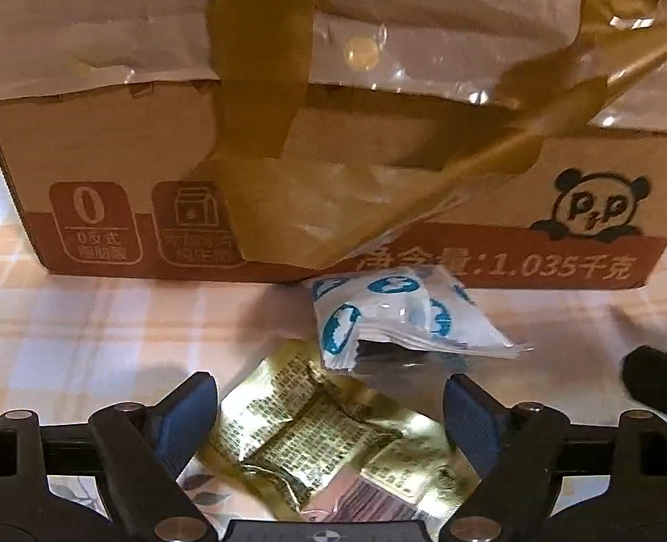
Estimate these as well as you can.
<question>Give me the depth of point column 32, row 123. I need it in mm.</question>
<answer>Around 149 mm.</answer>
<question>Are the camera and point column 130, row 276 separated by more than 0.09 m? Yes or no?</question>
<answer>Yes</answer>
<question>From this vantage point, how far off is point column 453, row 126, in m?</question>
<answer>About 0.146 m from the camera.</answer>
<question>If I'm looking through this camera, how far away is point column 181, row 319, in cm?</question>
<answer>I'd estimate 19.3 cm.</answer>
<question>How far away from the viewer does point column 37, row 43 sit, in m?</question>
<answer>Its depth is about 0.128 m.</answer>
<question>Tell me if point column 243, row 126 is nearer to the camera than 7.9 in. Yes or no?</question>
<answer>Yes</answer>
